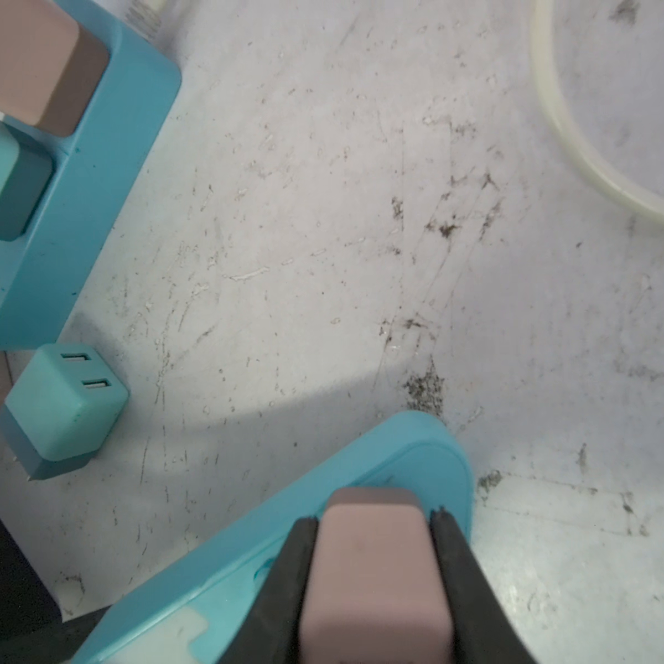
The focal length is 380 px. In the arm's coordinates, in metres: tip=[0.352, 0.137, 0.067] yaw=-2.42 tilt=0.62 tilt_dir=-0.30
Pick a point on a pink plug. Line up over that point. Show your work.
Pink plug: at (377, 574)
Spot straight below the gripper: (365, 535)
Error right in the picture ≈ 0.010 m
Error up in the picture ≈ 0.004 m
Picture right, in the arm's axes = (cos(yaw), sin(yaw)) = (cos(-2.42), sin(-2.42)) = (-0.751, -0.661)
Picture up, in the arm's axes = (-sin(yaw), cos(yaw)) = (0.661, -0.751)
Move = error right × picture right + error up × picture up = 0.010 × (-0.751, -0.661) + 0.004 × (0.661, -0.751) = (-0.005, -0.010) m
New position = tip + move = (0.352, 0.137) + (-0.005, -0.010) = (0.347, 0.127) m
Length of the move = √((-0.005)² + (-0.010)²) = 0.011 m
Lined up before moving (within 0.02 m)? 0.011 < 0.02, so yes
